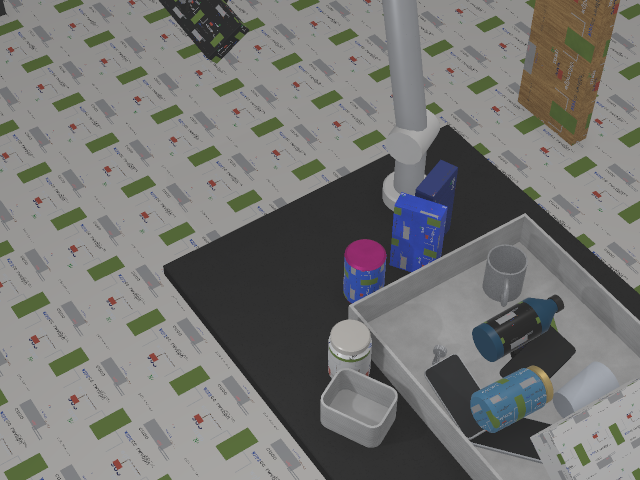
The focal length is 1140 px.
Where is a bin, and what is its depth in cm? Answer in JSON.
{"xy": [358, 407], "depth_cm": 192.5}
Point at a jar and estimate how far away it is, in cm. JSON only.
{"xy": [349, 347], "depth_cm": 188.5}
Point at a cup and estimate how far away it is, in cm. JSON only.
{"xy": [584, 389], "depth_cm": 187.0}
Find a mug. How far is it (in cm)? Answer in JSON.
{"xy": [505, 273], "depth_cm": 202.2}
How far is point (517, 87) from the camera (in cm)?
342.3
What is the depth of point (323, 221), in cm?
221.2
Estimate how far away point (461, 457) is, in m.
1.840
